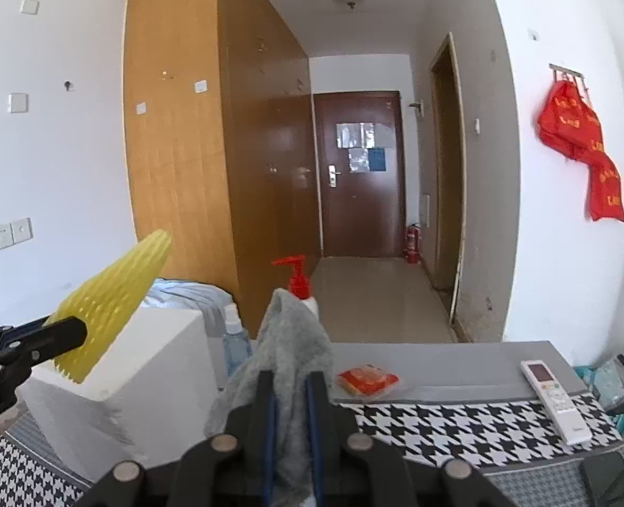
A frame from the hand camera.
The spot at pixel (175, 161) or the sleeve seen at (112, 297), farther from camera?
That's the spot at pixel (175, 161).
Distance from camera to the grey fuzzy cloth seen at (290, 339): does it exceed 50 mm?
yep
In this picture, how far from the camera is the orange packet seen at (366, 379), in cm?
Depth: 42.0 cm.
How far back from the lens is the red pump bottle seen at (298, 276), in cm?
Maybe 39.7 cm.
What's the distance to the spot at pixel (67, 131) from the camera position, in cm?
Roughly 104.6 cm from the viewpoint.
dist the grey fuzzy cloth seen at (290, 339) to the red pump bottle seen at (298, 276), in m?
Around 0.281 m.
